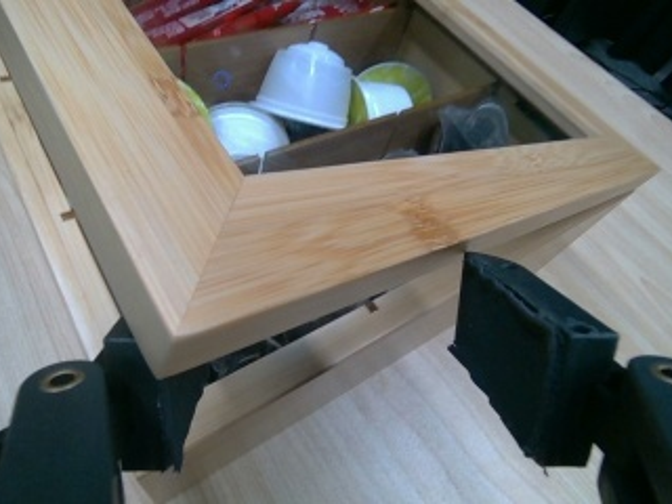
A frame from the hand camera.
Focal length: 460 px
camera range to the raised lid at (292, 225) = 8.2 cm.
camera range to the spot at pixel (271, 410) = 13.0 cm.
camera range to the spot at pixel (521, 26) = 44.6 cm.
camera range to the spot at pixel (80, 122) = 7.8 cm.
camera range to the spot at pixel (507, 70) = 23.3 cm.
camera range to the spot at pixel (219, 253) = 7.3 cm.
